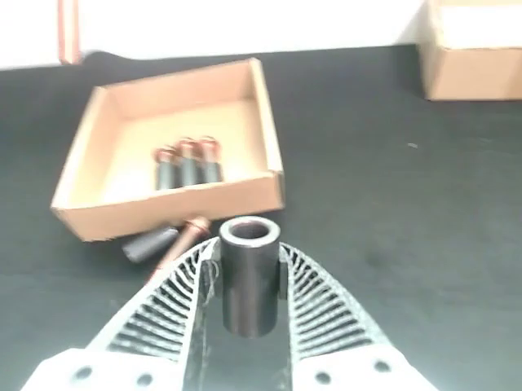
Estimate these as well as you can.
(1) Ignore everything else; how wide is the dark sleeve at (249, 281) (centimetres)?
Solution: 1.9 cm
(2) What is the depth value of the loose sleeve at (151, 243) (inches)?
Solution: 10.2 in
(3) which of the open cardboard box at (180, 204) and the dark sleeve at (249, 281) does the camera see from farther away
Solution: the open cardboard box
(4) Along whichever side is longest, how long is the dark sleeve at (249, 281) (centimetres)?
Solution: 4.2 cm
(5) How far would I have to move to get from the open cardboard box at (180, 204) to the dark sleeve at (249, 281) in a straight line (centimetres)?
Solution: 14.5 cm
